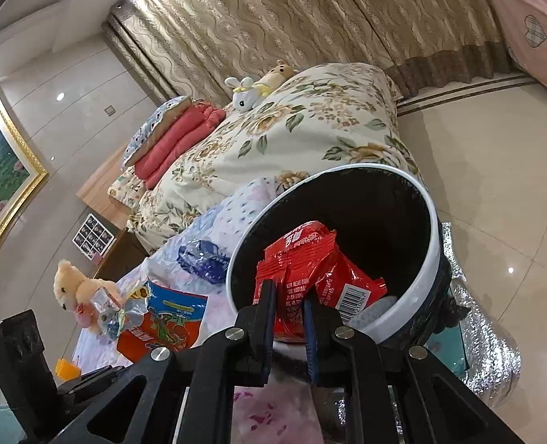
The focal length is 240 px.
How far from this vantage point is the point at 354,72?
0.938 meters

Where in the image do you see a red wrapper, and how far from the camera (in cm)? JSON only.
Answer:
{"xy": [312, 269], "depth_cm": 11.1}

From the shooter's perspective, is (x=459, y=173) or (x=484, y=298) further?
(x=459, y=173)

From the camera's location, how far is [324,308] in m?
0.095

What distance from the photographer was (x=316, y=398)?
19.2 cm

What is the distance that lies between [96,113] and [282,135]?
1.875 m

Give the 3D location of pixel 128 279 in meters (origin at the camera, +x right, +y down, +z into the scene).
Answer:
(-0.412, 0.161, 0.588)

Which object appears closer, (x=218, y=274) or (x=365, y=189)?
(x=365, y=189)

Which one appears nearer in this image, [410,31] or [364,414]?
[364,414]

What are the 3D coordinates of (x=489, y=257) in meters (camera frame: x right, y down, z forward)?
(0.593, 0.099, 0.468)

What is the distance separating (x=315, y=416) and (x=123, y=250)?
57.87 inches

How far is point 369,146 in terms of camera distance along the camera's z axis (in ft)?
1.820

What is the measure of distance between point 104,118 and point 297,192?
2.131 m

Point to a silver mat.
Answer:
(486, 356)

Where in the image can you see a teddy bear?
(71, 280)

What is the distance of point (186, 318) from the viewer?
0.585 ft

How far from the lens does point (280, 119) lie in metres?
0.673

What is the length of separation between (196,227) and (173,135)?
3.065ft

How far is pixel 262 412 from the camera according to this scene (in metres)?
0.156

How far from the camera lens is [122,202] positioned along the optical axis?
4.664ft
